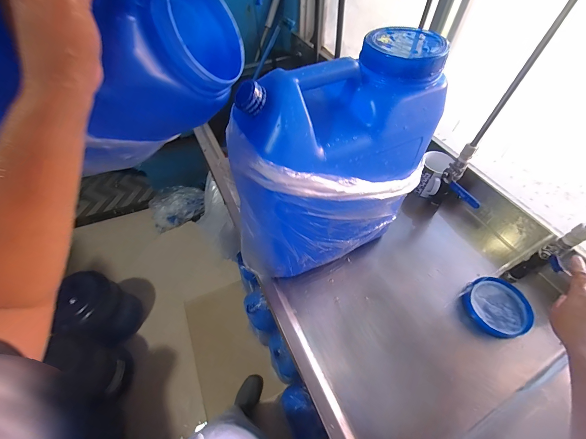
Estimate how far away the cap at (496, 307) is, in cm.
56.1
